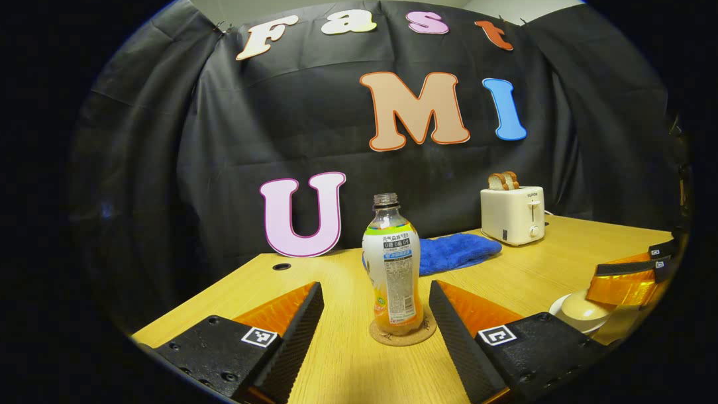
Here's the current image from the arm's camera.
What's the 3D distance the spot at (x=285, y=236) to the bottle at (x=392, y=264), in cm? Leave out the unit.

51.5

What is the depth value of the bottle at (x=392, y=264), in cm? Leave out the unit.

19.2

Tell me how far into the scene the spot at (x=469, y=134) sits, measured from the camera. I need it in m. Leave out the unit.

0.615

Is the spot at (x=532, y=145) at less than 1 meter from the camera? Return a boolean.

True

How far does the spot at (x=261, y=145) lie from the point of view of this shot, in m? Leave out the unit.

0.630

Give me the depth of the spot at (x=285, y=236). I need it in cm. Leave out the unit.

63.2

